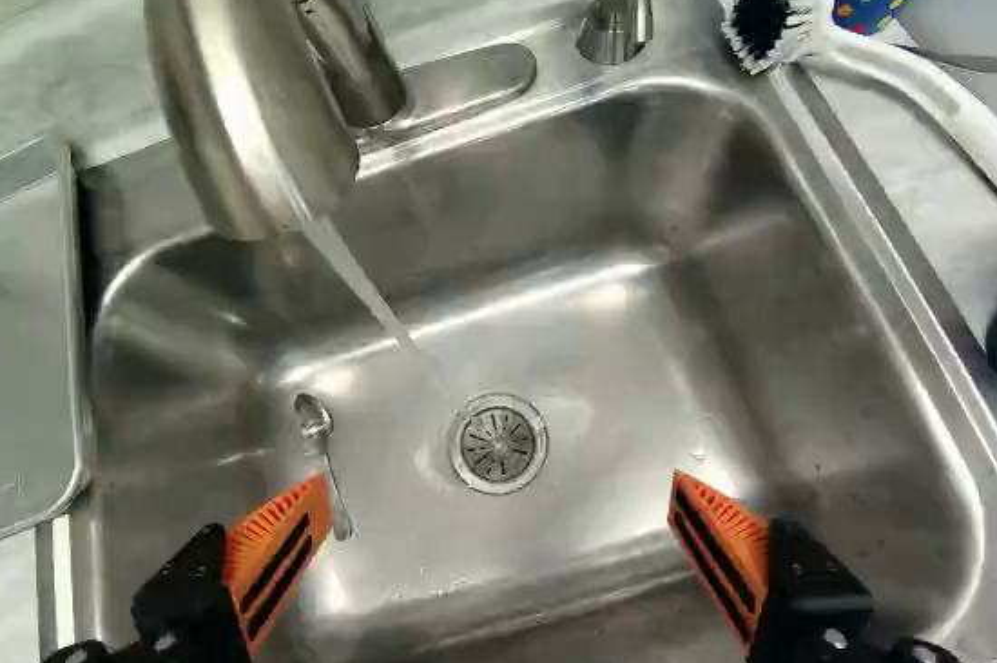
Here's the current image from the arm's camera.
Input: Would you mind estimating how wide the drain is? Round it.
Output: Around 11 cm.
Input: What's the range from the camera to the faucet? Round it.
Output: Around 11 cm.
